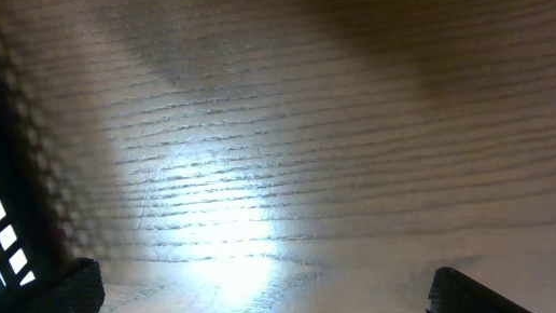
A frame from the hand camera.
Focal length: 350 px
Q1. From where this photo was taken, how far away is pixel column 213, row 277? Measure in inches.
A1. Roughly 7.1in

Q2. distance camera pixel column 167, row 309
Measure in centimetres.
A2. Roughly 18.8cm

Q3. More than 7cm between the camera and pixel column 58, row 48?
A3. Yes

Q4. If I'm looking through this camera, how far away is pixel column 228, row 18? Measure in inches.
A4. Roughly 5.4in

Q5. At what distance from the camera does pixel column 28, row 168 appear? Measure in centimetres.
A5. Roughly 15.6cm

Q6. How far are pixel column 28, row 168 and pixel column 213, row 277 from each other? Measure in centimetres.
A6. Roughly 10.4cm

